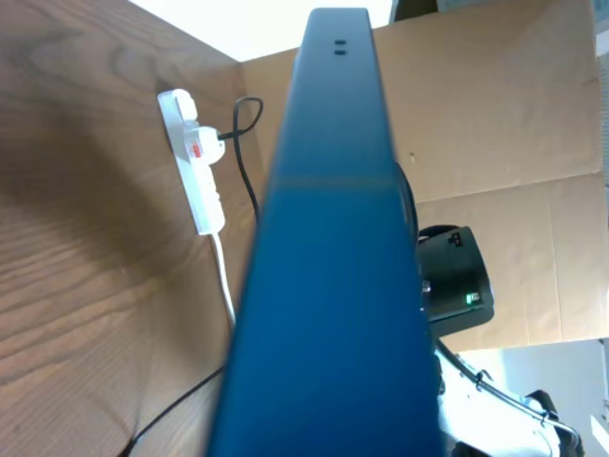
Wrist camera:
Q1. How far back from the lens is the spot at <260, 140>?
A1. approx. 1.021 meters

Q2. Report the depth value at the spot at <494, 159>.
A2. approx. 0.900 meters

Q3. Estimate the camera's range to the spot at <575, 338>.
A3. approx. 0.951 meters

